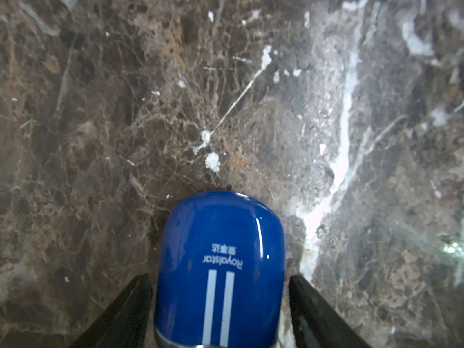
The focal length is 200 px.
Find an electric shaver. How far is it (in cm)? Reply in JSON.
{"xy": [220, 241], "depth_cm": 7.3}
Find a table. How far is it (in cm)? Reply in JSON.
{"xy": [63, 120], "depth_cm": 10.5}
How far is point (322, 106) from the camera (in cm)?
10.0
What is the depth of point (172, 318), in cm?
7.1
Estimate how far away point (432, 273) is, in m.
0.105
